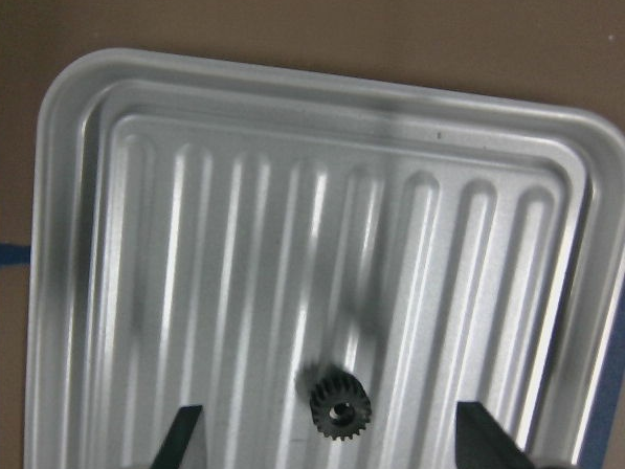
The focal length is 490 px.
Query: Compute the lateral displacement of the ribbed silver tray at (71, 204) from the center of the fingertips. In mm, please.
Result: Left 89 millimetres.
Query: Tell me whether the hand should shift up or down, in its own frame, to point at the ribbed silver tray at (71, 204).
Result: Up.
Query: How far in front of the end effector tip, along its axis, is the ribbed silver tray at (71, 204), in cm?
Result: 1.8 centimetres.
